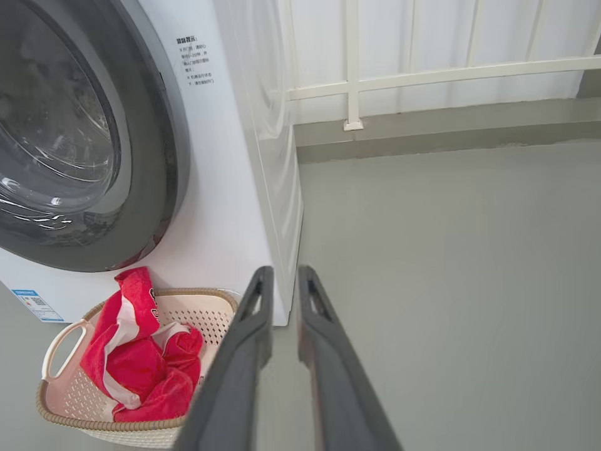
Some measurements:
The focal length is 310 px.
Relative to the camera, pixel (100, 218) sits at a depth of 41.5 centimeters.
Between pixel (79, 264) and pixel (153, 51), the one that comes first in depth is pixel (153, 51).
In camera coordinates, pixel (458, 122) has a depth of 116.4 centimeters.
The difference in camera distance, pixel (501, 81) minus pixel (105, 175), is 80.2 centimeters.
The distance of pixel (481, 251) from pixel (153, 51) is about 72.2 centimeters.
distance from pixel (105, 175) to pixel (79, 264) is roughly 15.9 centimeters
